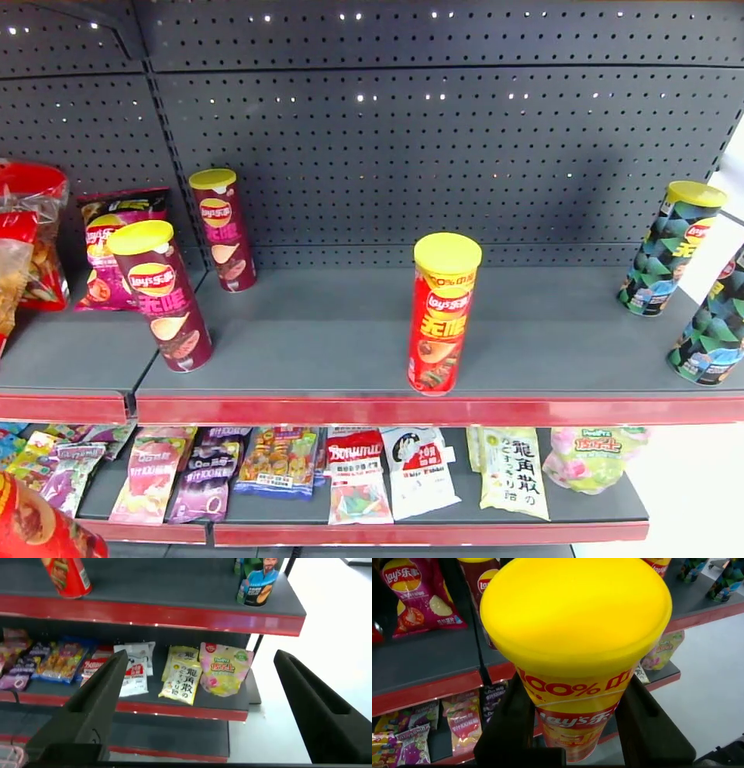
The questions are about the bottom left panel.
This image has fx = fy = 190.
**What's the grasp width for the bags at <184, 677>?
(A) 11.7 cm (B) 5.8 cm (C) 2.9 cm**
A

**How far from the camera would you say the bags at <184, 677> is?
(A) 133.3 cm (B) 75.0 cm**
B

